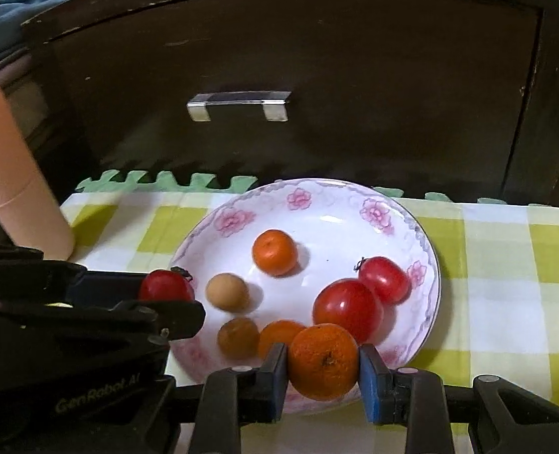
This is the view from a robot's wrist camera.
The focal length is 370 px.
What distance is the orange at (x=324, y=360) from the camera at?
approx. 13.3 cm

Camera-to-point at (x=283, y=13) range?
approx. 24.6 cm

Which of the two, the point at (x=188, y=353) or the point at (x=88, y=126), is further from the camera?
the point at (x=88, y=126)

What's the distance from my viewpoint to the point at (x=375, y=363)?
approx. 11.5 cm

